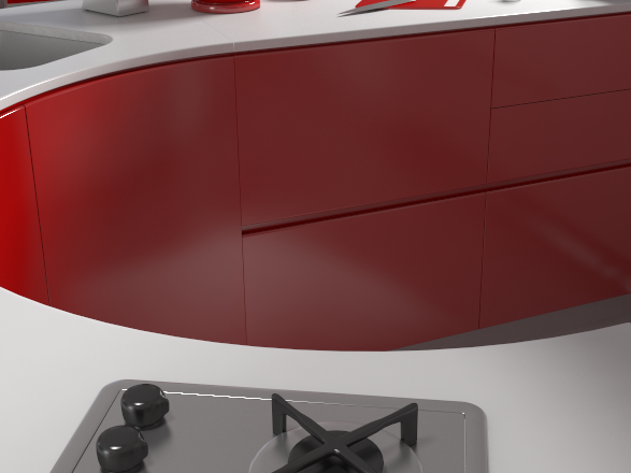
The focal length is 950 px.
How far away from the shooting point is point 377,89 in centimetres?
201

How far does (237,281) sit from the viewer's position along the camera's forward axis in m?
2.07

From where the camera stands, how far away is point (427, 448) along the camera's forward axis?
689mm

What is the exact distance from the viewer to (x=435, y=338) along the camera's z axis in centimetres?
234

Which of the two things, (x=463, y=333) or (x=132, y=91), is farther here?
(x=463, y=333)

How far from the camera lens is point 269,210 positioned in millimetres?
2030

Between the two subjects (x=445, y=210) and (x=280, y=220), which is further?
(x=445, y=210)

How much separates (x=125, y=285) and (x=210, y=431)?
1229mm

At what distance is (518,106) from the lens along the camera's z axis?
2170mm

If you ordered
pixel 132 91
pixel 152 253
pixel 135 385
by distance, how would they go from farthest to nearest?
pixel 152 253
pixel 132 91
pixel 135 385

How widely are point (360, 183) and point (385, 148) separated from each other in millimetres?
93

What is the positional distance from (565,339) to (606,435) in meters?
0.14

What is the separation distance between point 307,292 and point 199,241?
0.99 feet

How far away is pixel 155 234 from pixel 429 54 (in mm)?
695

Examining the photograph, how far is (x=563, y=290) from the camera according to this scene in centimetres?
244

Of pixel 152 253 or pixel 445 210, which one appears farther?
pixel 445 210

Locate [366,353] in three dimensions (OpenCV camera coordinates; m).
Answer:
(0.04, 0.10, 0.82)

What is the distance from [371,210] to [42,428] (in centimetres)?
147

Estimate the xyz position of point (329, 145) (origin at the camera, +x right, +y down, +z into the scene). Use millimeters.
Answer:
(30, -194, 2024)

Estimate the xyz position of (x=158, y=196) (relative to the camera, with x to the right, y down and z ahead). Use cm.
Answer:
(-31, -8, 189)

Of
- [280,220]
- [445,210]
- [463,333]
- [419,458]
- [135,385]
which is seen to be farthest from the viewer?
[463,333]

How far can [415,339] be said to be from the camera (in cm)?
232

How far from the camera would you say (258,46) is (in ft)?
6.16
